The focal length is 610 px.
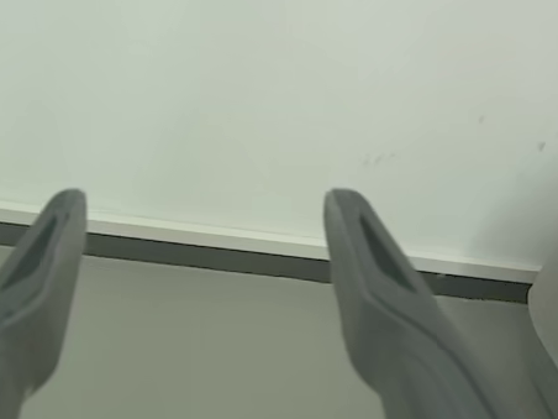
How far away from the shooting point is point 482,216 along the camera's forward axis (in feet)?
2.669

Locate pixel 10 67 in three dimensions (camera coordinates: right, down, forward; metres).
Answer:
(-0.291, -0.156, 0.613)

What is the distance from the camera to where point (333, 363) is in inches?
29.07

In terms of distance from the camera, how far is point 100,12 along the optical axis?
1.955 ft

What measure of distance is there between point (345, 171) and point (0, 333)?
67.9 cm

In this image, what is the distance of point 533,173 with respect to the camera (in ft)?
2.579

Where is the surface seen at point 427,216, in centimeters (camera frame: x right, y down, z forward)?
(19.2, 0.8, 80.2)

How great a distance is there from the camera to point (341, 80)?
67.8 cm

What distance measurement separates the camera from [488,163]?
0.768 metres

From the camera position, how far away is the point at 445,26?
661 mm

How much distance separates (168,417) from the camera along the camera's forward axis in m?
0.622

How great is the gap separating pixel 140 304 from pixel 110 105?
9.79 inches

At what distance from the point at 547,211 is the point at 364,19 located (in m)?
0.376

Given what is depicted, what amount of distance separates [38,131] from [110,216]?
14.2cm

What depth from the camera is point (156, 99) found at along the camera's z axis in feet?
2.165

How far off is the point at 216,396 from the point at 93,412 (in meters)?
0.135

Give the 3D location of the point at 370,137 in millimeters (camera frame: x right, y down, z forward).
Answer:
(109, -86, 726)

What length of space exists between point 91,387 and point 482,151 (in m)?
0.533
